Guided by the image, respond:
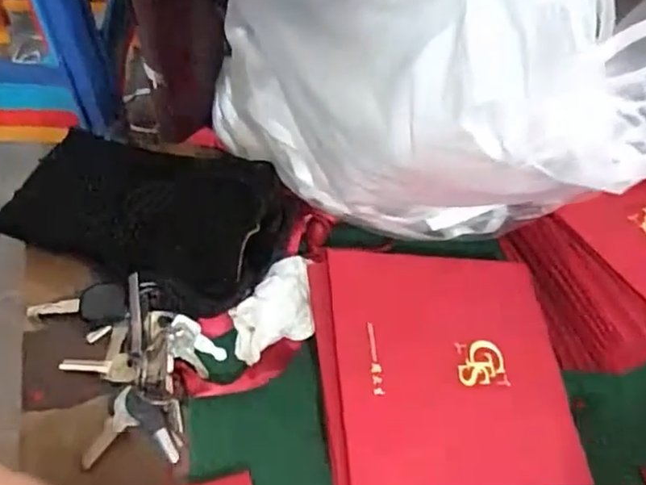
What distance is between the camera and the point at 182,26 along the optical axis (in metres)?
0.96

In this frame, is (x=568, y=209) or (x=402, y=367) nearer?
(x=402, y=367)

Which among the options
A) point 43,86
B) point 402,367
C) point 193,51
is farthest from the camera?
point 193,51

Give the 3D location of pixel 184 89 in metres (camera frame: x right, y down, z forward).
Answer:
(-0.248, -0.274, 1.064)

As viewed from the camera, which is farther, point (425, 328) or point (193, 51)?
point (193, 51)

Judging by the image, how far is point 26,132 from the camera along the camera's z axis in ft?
3.17

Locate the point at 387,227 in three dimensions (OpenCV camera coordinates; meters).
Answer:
(0.040, -0.010, 0.390)

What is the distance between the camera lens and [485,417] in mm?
364

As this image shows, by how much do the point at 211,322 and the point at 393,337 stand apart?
0.417 ft

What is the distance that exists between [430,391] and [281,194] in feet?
0.58

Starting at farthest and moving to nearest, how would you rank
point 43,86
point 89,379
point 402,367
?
point 43,86 → point 89,379 → point 402,367

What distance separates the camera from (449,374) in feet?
1.22

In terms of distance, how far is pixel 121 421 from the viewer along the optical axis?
385 mm

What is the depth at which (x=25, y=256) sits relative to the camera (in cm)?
89.3

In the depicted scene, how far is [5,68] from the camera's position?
0.85 m

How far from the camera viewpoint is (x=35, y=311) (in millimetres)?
421

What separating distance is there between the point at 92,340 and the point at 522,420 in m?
0.28

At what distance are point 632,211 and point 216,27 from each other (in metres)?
0.75

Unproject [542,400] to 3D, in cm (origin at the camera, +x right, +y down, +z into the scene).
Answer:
(13.0, 9.3, 37.9)

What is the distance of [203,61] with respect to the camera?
101.9cm

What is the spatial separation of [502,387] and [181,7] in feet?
2.60

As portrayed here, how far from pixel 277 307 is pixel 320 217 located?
88 millimetres
